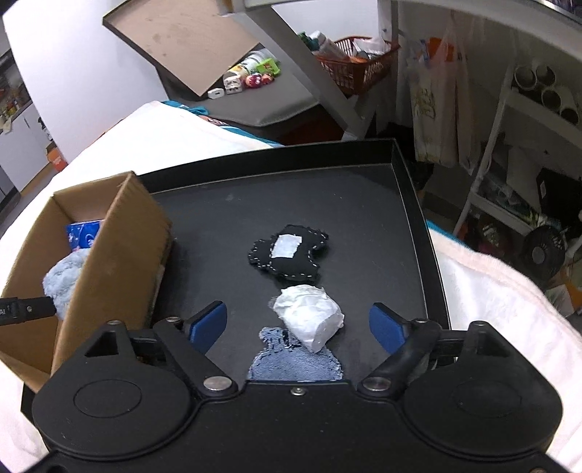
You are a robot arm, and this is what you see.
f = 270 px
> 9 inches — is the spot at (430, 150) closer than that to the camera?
Nope.
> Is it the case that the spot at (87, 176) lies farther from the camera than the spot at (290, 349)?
Yep.
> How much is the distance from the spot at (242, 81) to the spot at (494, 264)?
Approx. 26.7 inches.
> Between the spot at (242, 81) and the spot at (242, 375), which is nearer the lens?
The spot at (242, 375).
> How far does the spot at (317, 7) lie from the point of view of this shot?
Approx. 22.3 inches.
